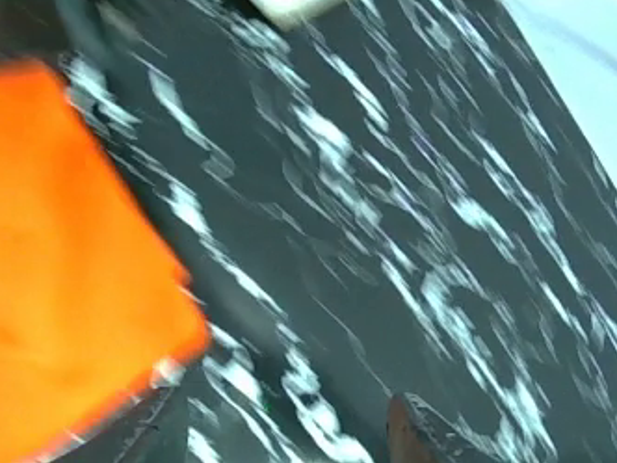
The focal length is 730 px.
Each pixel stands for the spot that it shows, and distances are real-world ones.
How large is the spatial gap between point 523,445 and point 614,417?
0.114m

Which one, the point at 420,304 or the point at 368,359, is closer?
the point at 368,359

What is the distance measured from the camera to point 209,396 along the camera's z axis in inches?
16.43

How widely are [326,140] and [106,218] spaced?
186 mm

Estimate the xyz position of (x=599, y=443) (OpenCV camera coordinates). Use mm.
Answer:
(239, 174, 580)

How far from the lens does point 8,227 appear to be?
360 mm

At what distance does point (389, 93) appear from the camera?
567 millimetres

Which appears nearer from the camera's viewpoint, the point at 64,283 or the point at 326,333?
the point at 64,283

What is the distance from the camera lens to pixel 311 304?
18.64 inches

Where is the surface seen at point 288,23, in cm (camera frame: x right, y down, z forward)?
(-1.4, -14.6, 53.5)

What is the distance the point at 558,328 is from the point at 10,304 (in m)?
0.429

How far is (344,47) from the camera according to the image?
1.827 ft

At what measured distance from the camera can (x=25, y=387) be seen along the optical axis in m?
0.341

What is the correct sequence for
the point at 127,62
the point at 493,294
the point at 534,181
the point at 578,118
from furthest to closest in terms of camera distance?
the point at 578,118, the point at 534,181, the point at 493,294, the point at 127,62

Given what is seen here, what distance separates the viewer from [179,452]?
14.3 centimetres

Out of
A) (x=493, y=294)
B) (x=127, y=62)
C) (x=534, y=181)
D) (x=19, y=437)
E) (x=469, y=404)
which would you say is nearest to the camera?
(x=19, y=437)

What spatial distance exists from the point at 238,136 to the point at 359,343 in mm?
158

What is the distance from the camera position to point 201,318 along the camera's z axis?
431 mm

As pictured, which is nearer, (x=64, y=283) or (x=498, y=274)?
(x=64, y=283)

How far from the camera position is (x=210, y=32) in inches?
19.58

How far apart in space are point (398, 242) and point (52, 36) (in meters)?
0.279

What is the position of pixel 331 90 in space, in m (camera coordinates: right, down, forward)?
(0.017, -0.100, 0.538)

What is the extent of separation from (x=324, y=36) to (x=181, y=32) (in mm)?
114
